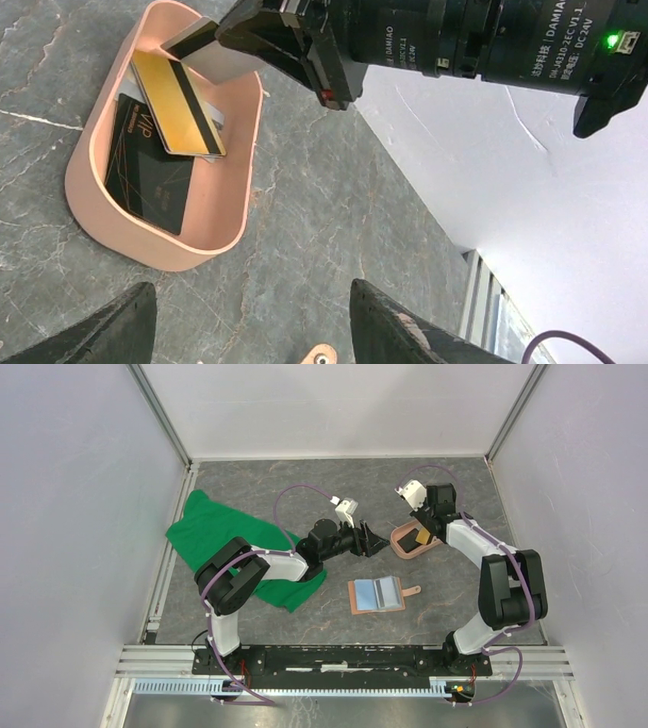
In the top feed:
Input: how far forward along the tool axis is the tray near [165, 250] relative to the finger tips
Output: Around 0.070m to go.
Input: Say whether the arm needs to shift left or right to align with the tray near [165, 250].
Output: Left, as far as I can tell.
